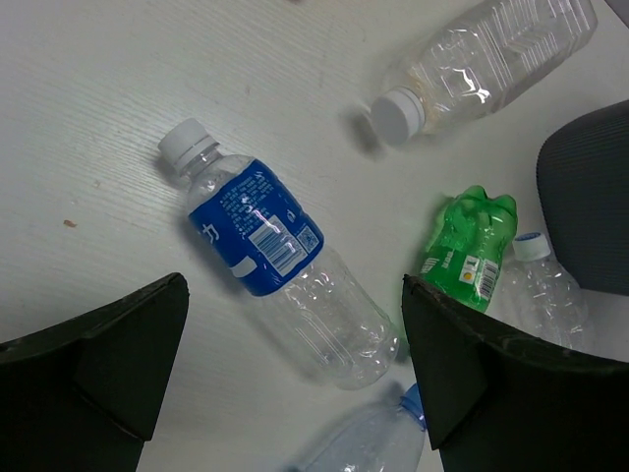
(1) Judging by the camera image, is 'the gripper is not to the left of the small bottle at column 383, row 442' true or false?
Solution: false
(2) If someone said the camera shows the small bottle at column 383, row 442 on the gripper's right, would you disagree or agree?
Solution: agree
